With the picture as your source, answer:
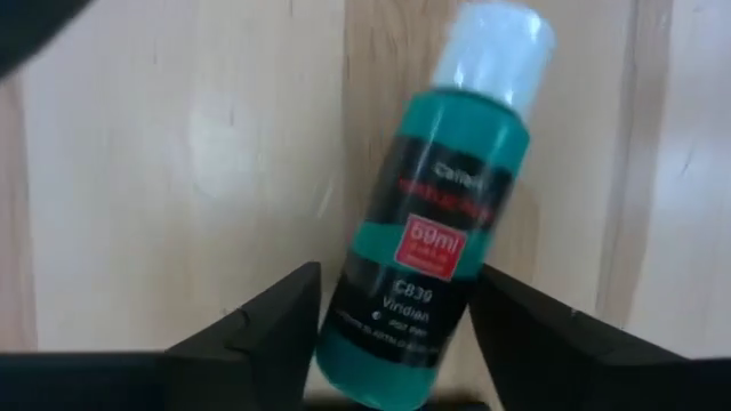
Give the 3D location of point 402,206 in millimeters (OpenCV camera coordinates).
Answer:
(8, -1, 82)

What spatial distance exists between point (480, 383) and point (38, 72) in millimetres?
168

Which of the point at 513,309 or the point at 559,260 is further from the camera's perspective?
the point at 559,260

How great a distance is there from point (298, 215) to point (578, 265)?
0.320 ft

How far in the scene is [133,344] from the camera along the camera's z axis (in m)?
0.116

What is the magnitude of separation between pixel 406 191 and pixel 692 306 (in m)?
0.129

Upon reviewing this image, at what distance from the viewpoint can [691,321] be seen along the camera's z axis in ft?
0.445

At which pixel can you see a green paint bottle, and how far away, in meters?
[439, 228], 0.080 meters

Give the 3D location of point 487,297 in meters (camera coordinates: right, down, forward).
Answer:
(0.030, 0.022, 0.093)

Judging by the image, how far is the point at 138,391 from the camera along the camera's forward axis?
35 millimetres

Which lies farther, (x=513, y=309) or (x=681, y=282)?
(x=681, y=282)

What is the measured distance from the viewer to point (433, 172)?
8.0 centimetres

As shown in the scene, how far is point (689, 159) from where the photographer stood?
12.8 centimetres

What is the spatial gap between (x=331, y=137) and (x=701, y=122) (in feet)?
0.419

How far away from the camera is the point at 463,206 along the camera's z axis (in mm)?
80

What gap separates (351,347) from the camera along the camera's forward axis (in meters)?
0.084

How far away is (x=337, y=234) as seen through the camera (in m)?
0.118

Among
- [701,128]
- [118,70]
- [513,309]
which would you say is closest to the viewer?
[513,309]
